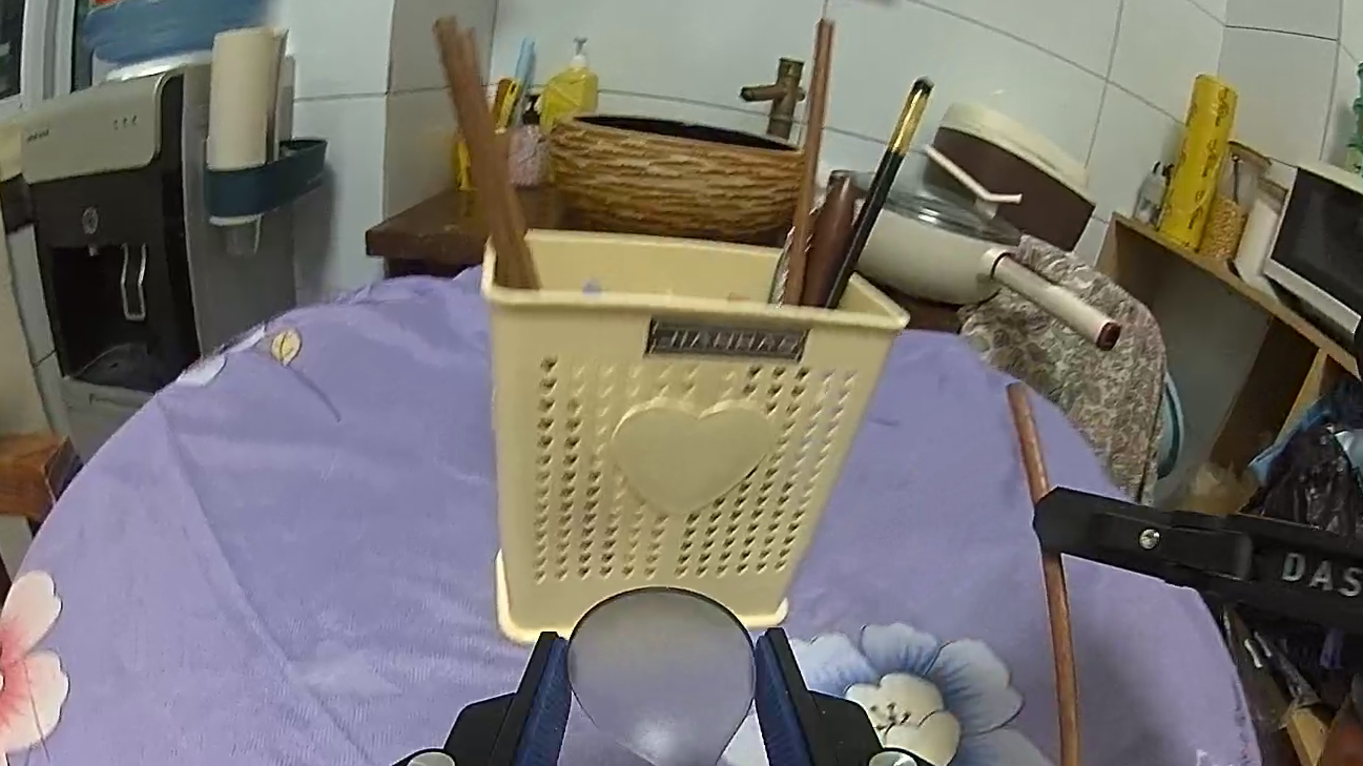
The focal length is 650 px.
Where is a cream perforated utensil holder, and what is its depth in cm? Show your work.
Position in the image: (675, 421)
Endpoints: (496, 437), (860, 419)
Size in pixels = sqrt((860 - 496)^2 + (437 - 419)^2) = 364 px
Actual size ≈ 13.0 cm
Distance = focal length * actual size / size in pixels = 650 * 13.0 / 364 = 23.2 cm
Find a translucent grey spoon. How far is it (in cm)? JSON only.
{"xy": [657, 663], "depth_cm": 12.6}
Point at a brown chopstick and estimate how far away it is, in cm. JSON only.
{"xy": [506, 222], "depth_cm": 21.3}
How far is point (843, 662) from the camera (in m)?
0.281
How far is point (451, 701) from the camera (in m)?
0.235
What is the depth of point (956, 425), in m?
0.471
